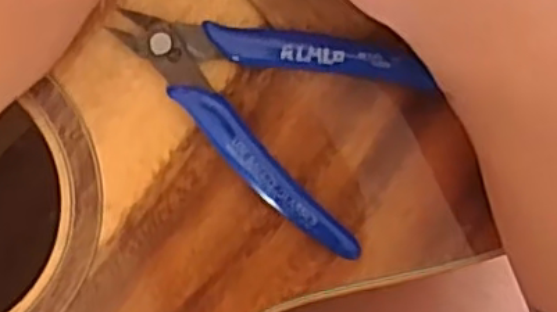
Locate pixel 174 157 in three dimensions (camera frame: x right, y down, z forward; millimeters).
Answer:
(-39, 1, 298)

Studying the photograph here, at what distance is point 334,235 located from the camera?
300 millimetres

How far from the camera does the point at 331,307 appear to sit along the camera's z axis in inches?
17.97

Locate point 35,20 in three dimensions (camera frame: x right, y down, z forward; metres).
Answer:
(-0.074, -0.042, 0.243)

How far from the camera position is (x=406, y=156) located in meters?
0.304

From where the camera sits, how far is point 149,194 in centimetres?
29.8

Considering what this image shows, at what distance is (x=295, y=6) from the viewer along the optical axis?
0.293 metres

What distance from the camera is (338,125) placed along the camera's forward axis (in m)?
0.303

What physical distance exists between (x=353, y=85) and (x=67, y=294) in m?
0.132

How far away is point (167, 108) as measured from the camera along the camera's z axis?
11.65 inches

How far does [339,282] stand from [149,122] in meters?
0.095

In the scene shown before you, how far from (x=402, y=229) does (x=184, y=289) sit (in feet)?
0.283

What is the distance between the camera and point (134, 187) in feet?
0.976

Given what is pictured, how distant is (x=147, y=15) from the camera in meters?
0.289

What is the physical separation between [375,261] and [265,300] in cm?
4.5

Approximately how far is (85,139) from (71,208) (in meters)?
0.026

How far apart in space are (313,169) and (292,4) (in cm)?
6.2

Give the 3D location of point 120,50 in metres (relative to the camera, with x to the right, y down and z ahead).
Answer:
(-0.057, -0.038, 0.290)
